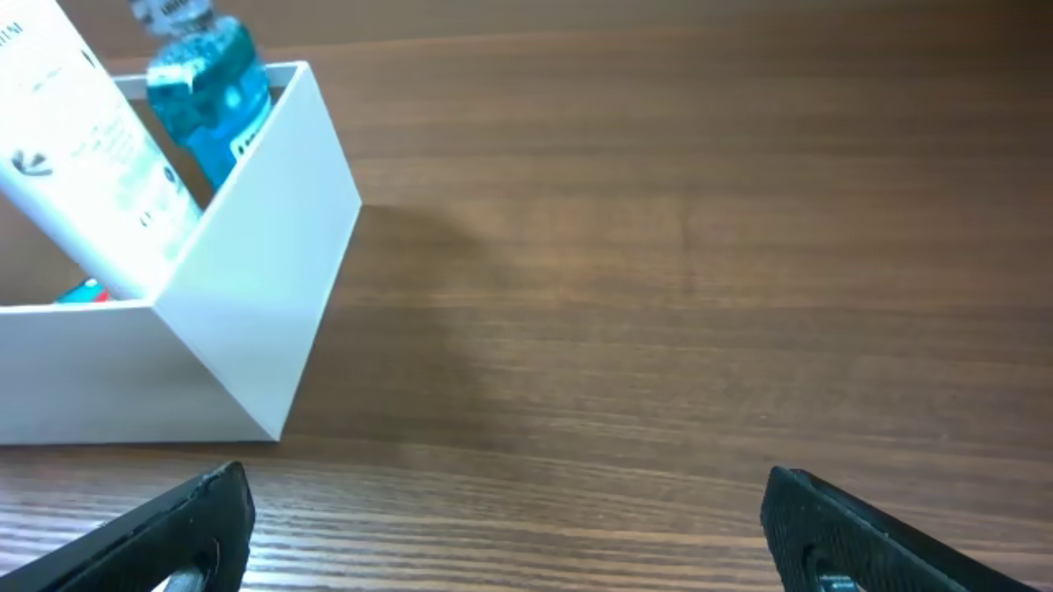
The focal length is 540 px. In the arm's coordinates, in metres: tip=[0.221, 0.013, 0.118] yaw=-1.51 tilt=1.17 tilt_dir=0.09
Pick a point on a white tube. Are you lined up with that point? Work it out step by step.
White tube: pixel (89, 180)
Where the gripper would land if lowered vertically: below the image
Gap right in the image ≈ -0.151 m
Gap up in the image ≈ 0.114 m
Image right, in the arm's axes = (cos(yaw), sin(yaw)) = (cos(-1.51), sin(-1.51)) = (0.061, -0.998)
Image up, in the arm's axes = (-sin(yaw), cos(yaw)) = (0.998, 0.061)
Move = gap right × image right + gap up × image up = -0.151 × (0.061, -0.998) + 0.114 × (0.998, 0.061) = (0.105, 0.158) m
New position = tip + move = (0.221, 0.013) + (0.105, 0.158) = (0.326, 0.171) m
Distance to move = √(0.105² + 0.158²) = 0.190 m
Lined up (within 0.02 m)? 0.190 ≥ 0.02, so no
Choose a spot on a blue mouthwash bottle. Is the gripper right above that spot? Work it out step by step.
Blue mouthwash bottle: pixel (206, 76)
Where the gripper would land if lowered vertically: below the image
Gap right in the image ≈ -0.140 m
Gap up in the image ≈ 0.189 m
Image right, in the arm's axes = (cos(yaw), sin(yaw)) = (cos(-1.51), sin(-1.51)) = (0.061, -0.998)
Image up, in the arm's axes = (-sin(yaw), cos(yaw)) = (0.998, 0.061)
Move = gap right × image right + gap up × image up = -0.140 × (0.061, -0.998) + 0.189 × (0.998, 0.061) = (0.180, 0.151) m
New position = tip + move = (0.221, 0.013) + (0.180, 0.151) = (0.401, 0.164) m
Distance to move = √(0.180² + 0.151²) = 0.235 m
Lined up (within 0.02 m)? 0.235 ≥ 0.02, so no
